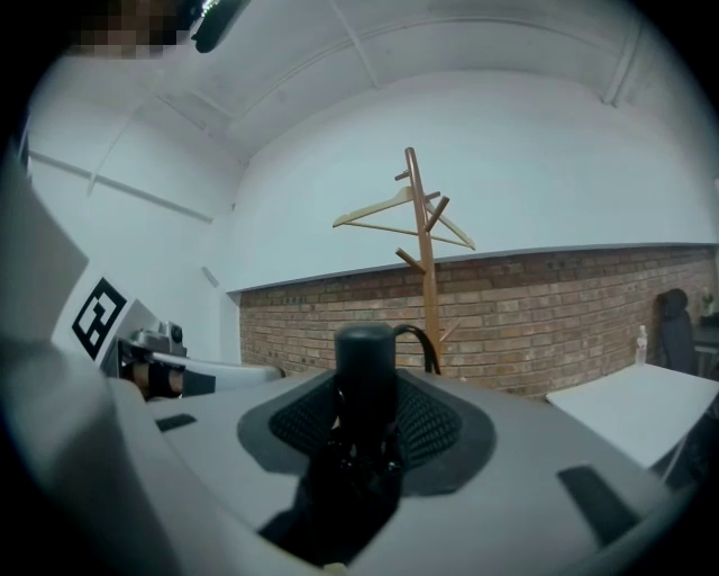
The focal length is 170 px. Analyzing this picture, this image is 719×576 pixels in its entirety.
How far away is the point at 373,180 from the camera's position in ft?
2.795

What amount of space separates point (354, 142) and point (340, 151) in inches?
4.45

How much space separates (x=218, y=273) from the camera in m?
1.383

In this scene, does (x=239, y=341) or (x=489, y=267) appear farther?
(x=239, y=341)

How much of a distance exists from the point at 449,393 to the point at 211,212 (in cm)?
226.8

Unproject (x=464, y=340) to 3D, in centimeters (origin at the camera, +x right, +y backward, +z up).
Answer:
(47.3, -71.0, -24.7)

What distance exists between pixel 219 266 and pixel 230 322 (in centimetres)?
57.5

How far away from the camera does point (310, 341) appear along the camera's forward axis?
1.061 metres

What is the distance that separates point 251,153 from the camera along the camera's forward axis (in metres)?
1.647

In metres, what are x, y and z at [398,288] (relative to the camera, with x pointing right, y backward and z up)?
(0.181, -0.873, -0.005)

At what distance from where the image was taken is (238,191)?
1.621 metres

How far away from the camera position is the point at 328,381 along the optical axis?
95mm

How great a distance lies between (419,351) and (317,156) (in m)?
1.490

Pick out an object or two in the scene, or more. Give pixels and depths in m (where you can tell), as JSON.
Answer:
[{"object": "thick handle", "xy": [365, 360], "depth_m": 0.095}, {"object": "wooden hanger", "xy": [402, 216]}]

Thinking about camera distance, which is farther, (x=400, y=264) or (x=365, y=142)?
(x=365, y=142)

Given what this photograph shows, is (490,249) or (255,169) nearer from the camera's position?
(490,249)

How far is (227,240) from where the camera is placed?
1.489 metres

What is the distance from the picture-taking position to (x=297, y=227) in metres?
1.035
